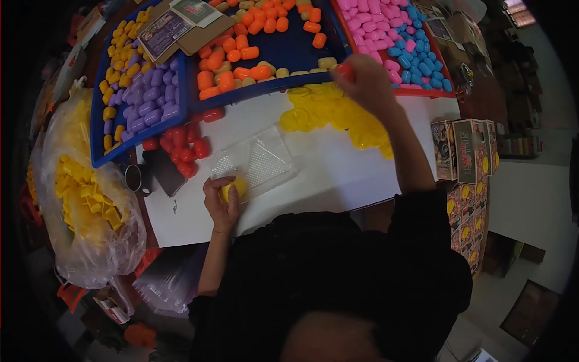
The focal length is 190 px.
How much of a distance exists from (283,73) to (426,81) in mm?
443

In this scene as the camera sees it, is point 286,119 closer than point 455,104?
Yes

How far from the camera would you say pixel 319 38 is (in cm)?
37.0

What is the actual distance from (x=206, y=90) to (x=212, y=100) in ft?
0.086

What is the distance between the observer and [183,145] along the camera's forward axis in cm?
34.8

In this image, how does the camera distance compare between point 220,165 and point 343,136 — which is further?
point 343,136

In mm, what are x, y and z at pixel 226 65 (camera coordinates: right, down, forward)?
(-177, -269, 345)

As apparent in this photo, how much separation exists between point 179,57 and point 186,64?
39 mm

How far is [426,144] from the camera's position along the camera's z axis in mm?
482

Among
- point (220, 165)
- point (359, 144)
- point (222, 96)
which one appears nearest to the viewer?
point (222, 96)

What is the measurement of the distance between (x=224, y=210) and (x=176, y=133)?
201 mm

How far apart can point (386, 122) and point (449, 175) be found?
362 millimetres

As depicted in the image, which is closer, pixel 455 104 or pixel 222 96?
pixel 222 96

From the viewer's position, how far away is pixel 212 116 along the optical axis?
36.9 centimetres

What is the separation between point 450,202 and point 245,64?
73.0cm

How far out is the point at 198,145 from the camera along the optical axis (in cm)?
35.8

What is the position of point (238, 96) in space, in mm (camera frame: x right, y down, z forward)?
(-140, -185, 365)

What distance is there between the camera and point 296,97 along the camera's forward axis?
39.0 centimetres

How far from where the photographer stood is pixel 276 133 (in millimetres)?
407

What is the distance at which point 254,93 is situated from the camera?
372 mm

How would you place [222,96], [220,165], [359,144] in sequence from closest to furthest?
1. [222,96]
2. [220,165]
3. [359,144]

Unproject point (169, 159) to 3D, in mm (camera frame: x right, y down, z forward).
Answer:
(-315, -50, 356)

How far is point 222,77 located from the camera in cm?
32.4
